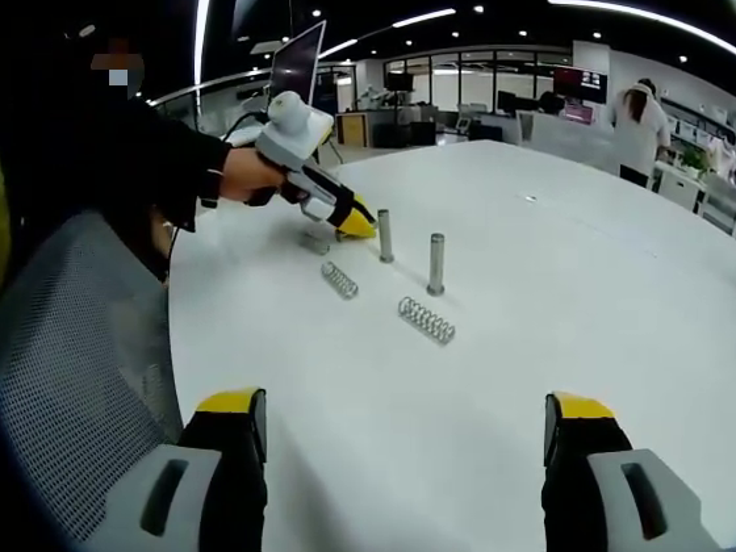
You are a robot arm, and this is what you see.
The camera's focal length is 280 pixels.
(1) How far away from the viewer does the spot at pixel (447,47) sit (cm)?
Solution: 435.1 cm
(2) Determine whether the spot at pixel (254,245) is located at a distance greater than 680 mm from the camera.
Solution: no
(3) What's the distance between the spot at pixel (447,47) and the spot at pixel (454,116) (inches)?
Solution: 72.7 in
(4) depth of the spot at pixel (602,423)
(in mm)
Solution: 53 mm
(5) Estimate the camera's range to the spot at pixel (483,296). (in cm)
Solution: 24.3 cm
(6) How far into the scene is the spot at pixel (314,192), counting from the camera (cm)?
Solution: 29.9 cm
